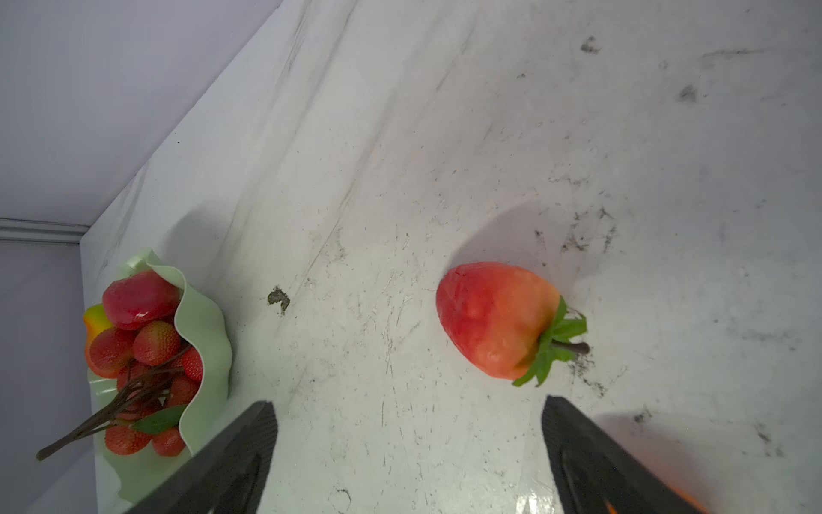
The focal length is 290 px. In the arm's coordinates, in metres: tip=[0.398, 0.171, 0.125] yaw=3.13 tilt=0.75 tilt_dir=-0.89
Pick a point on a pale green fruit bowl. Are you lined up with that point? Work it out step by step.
Pale green fruit bowl: pixel (144, 470)
Spot straight below the gripper: (466, 362)
Gap right in the image ≈ -0.333 m
Gap up in the image ≈ -0.141 m
Image right, in the arm's axes = (cos(yaw), sin(yaw)) = (cos(3.13), sin(3.13)) = (-1.000, 0.012)
Image up, in the arm's axes = (-sin(yaw), cos(yaw)) = (-0.012, -1.000)
Move = gap right * image right + gap up * image up = -0.333 * (-1.000, 0.012) + (-0.141) * (-0.012, -1.000) = (0.335, 0.137) m
Goal = tip + move = (0.398, 0.171) + (0.335, 0.137) = (0.733, 0.308) m
Distance to move = sqrt(0.335^2 + 0.137^2) = 0.362 m
Lined up (within 0.02 m)? 0.362 >= 0.02, so no
